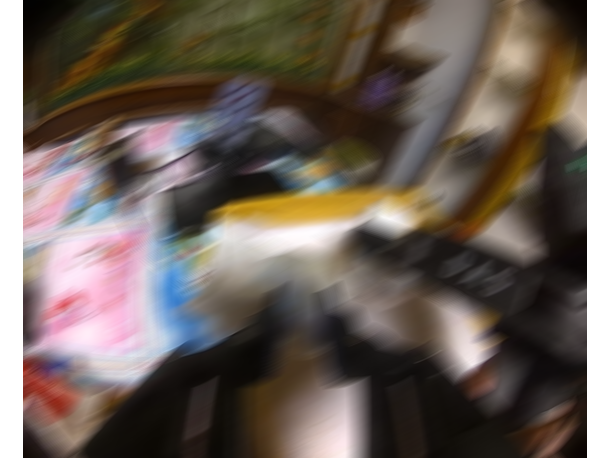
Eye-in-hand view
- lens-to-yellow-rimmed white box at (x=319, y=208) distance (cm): 21.0
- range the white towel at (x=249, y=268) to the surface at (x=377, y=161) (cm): 147.7
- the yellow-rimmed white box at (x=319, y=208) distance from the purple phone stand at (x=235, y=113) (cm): 14.5
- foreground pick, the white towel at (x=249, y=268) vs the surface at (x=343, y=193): white towel at (x=249, y=268)
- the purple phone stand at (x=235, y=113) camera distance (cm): 20.7
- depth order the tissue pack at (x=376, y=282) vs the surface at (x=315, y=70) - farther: surface at (x=315, y=70)
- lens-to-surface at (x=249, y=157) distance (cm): 27.6
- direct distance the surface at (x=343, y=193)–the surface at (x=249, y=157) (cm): 14.7
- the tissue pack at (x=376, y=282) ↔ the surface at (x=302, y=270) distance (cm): 5.8
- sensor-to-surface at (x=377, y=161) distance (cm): 138.7
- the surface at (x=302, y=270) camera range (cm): 11.7
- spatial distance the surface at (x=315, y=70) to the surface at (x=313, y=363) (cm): 129.9
